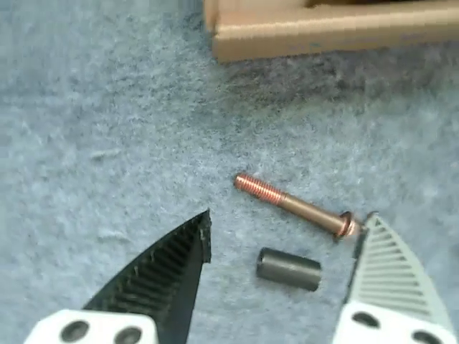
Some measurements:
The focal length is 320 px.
[request] What is the longest measurement of the loose black sleeve? A rough figure will do.
[reply] End to end, the loose black sleeve spans about 4 centimeters.
[request] I'm wondering whether the loose black sleeve is less wide than 3 centimeters. (yes/no)
[reply] yes
[request] How much is the distance from the copper bolt at column 294, row 205 to the loose black sleeve at column 288, row 269? A rough figure will do.
[reply] From the copper bolt to the loose black sleeve it is 4 centimeters.
